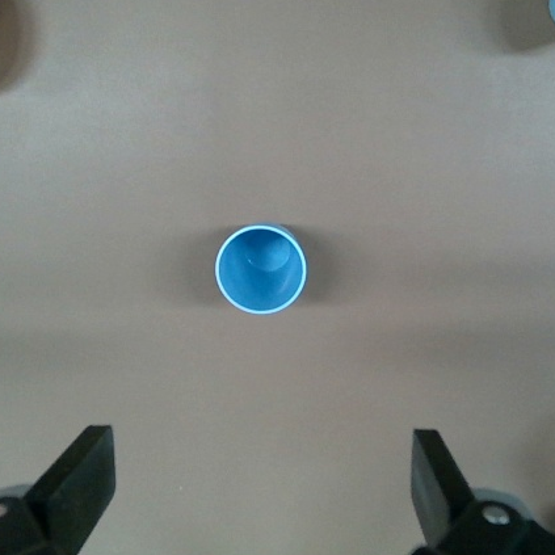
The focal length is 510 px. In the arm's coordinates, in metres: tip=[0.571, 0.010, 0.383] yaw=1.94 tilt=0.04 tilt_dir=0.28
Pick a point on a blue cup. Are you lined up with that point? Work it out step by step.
Blue cup: pixel (261, 261)
Spot straight below the gripper: (288, 255)
Offset right in the picture: about -0.029 m
Offset up in the picture: about -0.007 m
Picture right, in the arm's axes = (cos(yaw), sin(yaw)) = (cos(1.94), sin(1.94)) = (-0.361, 0.933)
Picture up, in the arm's axes = (-sin(yaw), cos(yaw)) = (-0.933, -0.361)
Move = offset right * picture right + offset up * picture up = -0.029 * (-0.361, 0.933) + (-0.007) * (-0.933, -0.361) = (0.017, -0.025) m
New position = tip + move = (0.571, 0.010) + (0.017, -0.025) = (0.588, -0.015) m
Distance to move = sqrt(0.017^2 + (-0.025)^2) = 0.030 m
Lined up (within 0.02 m)? 0.030 >= 0.02, so no
